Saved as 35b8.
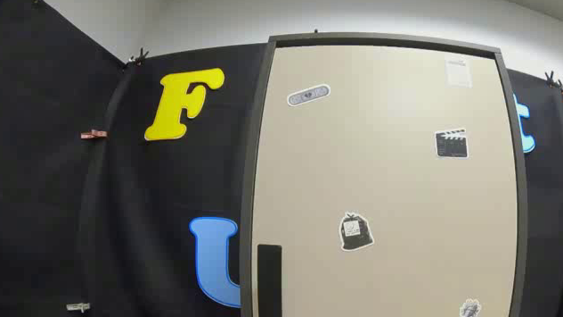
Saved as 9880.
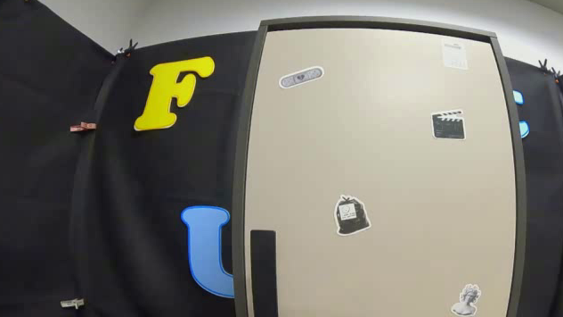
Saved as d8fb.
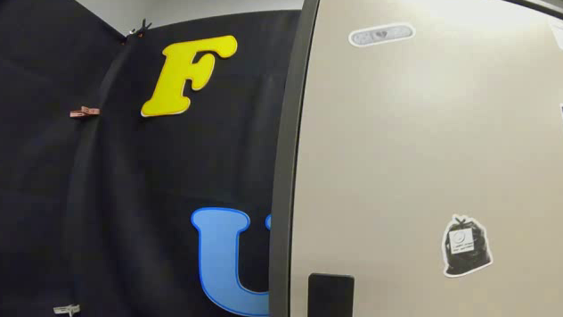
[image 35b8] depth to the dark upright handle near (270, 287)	33.1 cm
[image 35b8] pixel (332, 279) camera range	31.6 cm
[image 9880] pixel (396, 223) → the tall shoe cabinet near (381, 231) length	2.1 cm
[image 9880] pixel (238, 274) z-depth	33.3 cm
